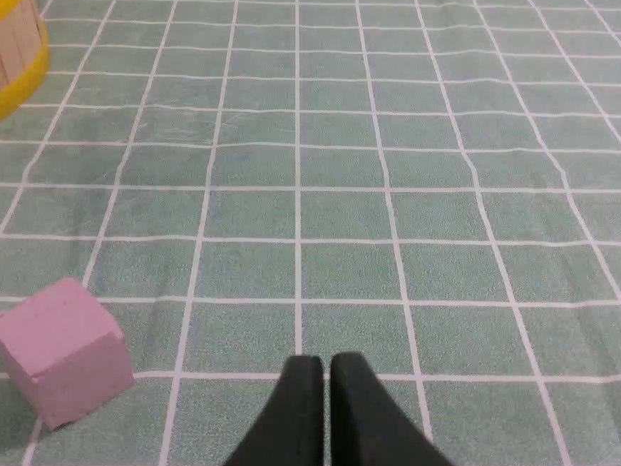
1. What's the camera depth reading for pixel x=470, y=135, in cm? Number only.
41
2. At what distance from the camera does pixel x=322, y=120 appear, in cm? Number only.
41
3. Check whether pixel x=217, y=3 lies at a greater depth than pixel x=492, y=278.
Yep.
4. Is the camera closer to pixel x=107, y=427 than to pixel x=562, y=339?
Yep.
